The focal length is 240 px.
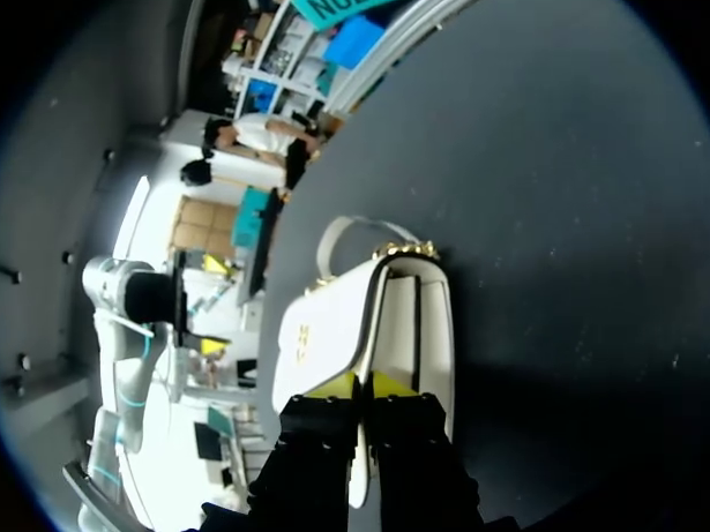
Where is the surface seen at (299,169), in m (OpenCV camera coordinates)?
(-0.442, -0.773, 1.810)

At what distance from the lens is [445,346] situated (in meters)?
0.123

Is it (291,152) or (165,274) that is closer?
(165,274)

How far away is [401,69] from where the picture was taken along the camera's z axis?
0.284 meters

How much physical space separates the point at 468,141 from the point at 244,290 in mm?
1626

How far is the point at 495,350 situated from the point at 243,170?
3.849 meters

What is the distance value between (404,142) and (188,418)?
3518mm

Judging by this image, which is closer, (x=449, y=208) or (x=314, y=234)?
(x=449, y=208)

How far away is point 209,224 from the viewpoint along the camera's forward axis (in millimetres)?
2815

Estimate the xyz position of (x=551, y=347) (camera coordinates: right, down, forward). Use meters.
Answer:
(0.088, 0.036, 0.079)

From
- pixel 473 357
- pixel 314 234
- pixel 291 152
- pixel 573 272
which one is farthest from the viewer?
pixel 291 152

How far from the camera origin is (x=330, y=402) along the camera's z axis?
7.7cm

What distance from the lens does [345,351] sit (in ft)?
0.384

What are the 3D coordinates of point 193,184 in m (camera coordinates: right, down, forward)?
(-1.960, -1.018, 2.386)

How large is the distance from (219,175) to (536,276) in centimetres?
384.6

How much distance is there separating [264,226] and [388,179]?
1.288 meters

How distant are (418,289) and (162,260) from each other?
11.050 ft

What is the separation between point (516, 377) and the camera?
0.295 ft

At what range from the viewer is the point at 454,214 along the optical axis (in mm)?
153

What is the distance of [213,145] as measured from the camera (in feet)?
5.238

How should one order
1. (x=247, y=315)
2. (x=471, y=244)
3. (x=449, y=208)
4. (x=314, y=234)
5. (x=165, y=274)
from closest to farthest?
(x=471, y=244)
(x=449, y=208)
(x=165, y=274)
(x=314, y=234)
(x=247, y=315)

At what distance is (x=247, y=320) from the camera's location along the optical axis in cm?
258.2

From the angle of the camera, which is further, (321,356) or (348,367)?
(321,356)
